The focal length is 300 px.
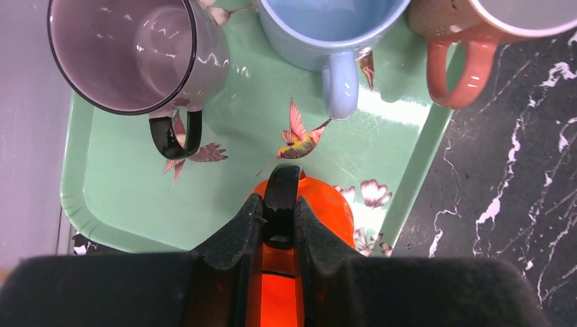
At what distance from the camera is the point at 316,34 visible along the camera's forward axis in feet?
0.779

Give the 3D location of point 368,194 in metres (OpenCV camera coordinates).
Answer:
(0.077, 0.025, 0.266)

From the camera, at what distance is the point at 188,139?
0.225 metres

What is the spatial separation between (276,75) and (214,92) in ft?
0.177

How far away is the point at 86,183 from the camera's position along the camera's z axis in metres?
0.283

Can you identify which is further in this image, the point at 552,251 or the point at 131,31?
the point at 552,251

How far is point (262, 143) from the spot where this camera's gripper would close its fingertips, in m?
0.120

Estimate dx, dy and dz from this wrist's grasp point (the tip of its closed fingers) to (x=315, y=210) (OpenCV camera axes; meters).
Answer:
(0.021, 0.009, 0.025)

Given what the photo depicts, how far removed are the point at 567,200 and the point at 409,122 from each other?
0.526 feet

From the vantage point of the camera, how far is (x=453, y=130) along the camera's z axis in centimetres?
25.3

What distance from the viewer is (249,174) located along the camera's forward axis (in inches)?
10.62

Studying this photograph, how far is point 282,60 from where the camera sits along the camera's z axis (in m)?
0.245

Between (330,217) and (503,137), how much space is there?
18.6cm

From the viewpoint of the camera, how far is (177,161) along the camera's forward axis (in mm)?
272

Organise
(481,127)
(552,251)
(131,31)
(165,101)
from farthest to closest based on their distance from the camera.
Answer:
(552,251) → (481,127) → (131,31) → (165,101)

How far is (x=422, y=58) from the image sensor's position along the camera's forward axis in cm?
23.7

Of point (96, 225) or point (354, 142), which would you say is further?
point (96, 225)

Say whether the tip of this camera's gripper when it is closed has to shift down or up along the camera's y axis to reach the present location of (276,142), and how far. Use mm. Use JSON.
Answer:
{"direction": "up", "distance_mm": 39}

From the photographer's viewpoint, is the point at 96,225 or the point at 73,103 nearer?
the point at 73,103

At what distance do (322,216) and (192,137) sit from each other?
118 millimetres

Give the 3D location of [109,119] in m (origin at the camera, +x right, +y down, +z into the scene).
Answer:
(-0.160, -0.043, 0.267)

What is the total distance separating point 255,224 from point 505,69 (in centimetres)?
25.7

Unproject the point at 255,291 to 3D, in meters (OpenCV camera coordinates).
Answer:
(-0.008, 0.036, 0.084)

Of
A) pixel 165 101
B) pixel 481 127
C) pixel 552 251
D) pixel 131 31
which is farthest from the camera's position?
pixel 552 251

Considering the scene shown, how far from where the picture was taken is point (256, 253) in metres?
0.087

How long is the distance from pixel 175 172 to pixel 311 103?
14.1 cm

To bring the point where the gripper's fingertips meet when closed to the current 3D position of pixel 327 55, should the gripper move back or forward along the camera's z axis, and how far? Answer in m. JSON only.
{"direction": "forward", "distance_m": 0.024}
